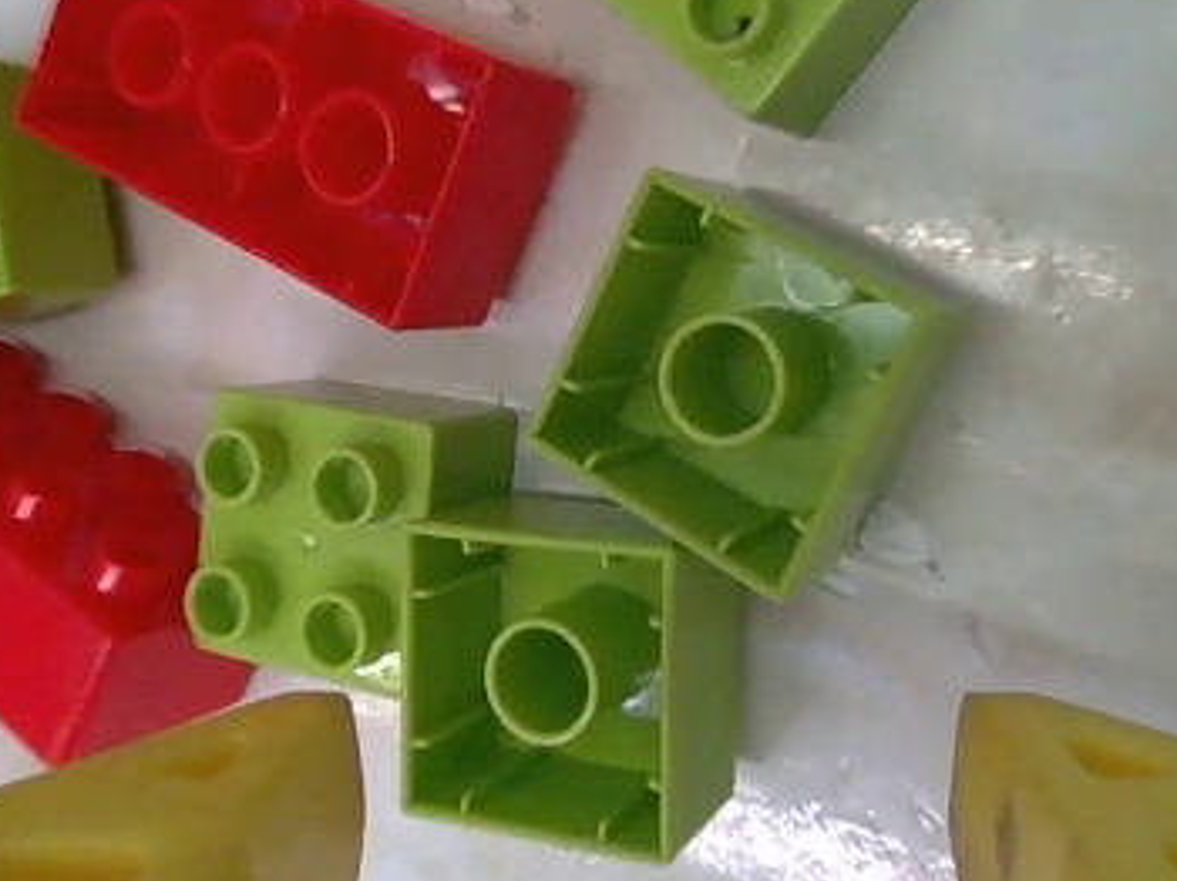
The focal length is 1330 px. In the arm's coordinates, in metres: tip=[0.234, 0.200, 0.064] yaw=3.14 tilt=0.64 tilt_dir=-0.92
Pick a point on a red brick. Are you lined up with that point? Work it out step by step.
Red brick: at (297, 112)
Going straight down, the gripper lands at: (869, 601)
Offset right in the picture ≈ -0.060 m
Offset up in the picture ≈ 0.056 m
Picture right, in the arm's axes = (cos(yaw), sin(yaw)) = (cos(3.14), sin(3.14)) = (-1.000, 0.002)
Picture up, in the arm's axes = (-sin(yaw), cos(yaw)) = (-0.002, -1.000)
Move = offset right * picture right + offset up * picture up = -0.060 * (-1.000, 0.002) + 0.056 * (-0.002, -1.000) = (0.060, -0.056) m
New position = tip + move = (0.234, 0.200) + (0.060, -0.056) = (0.294, 0.144) m
Distance to move = sqrt(0.060^2 + (-0.056)^2) = 0.082 m
Lined up (within 0.02 m)? 0.082 >= 0.02, so no
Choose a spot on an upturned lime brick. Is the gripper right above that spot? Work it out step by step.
Upturned lime brick: at (741, 385)
Going straight down, the gripper lands at: (869, 601)
Offset right in the picture ≈ -0.009 m
Offset up in the picture ≈ 0.025 m
Picture right, in the arm's axes = (cos(yaw), sin(yaw)) = (cos(3.14), sin(3.14)) = (-1.000, 0.002)
Picture up, in the arm's axes = (-sin(yaw), cos(yaw)) = (-0.002, -1.000)
Move = offset right * picture right + offset up * picture up = -0.009 * (-1.000, 0.002) + 0.025 * (-0.002, -1.000) = (0.009, -0.025) m
New position = tip + move = (0.234, 0.200) + (0.009, -0.025) = (0.243, 0.175) m
Distance to move = sqrt(0.009^2 + (-0.025)^2) = 0.027 m
Lined up (within 0.02 m)? 0.027 >= 0.02, so no
